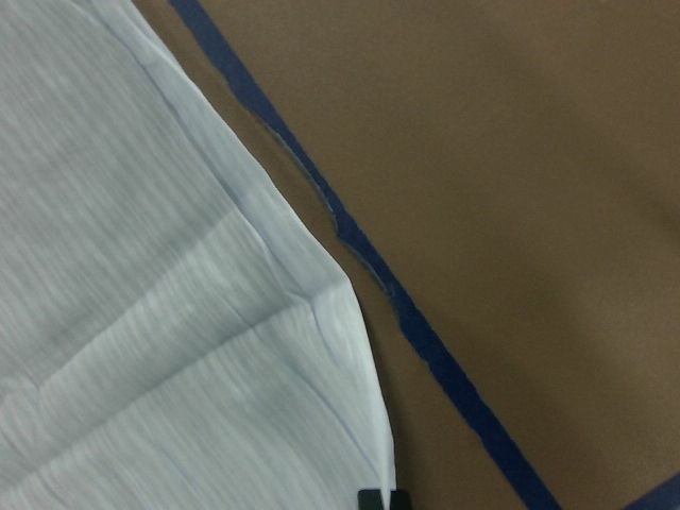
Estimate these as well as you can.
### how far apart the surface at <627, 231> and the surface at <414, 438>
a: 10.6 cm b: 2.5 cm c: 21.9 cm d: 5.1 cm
a

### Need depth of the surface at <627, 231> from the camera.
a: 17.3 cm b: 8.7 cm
a

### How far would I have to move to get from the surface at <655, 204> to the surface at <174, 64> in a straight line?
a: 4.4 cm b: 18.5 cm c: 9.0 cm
b

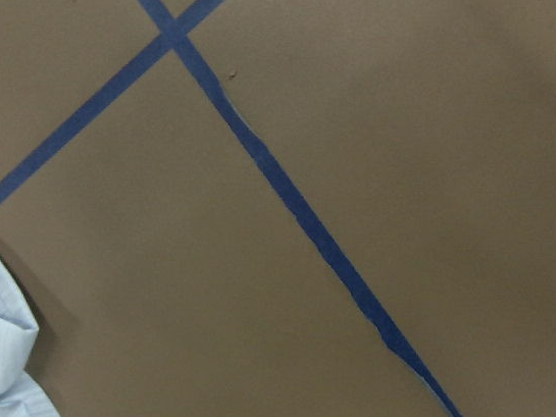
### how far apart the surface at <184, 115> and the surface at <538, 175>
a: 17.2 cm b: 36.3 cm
a

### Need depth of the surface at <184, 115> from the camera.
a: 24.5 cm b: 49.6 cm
a

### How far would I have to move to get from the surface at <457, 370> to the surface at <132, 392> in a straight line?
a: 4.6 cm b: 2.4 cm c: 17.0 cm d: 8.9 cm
c

